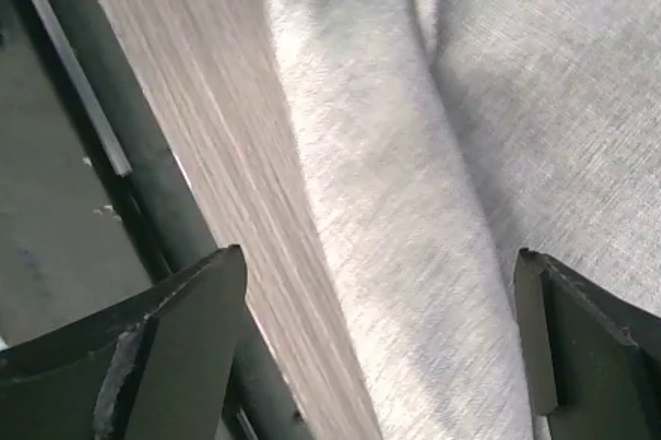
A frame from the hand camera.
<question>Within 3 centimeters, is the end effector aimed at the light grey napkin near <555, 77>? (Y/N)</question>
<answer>N</answer>
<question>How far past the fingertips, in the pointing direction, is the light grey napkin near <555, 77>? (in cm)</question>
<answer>7.6</answer>
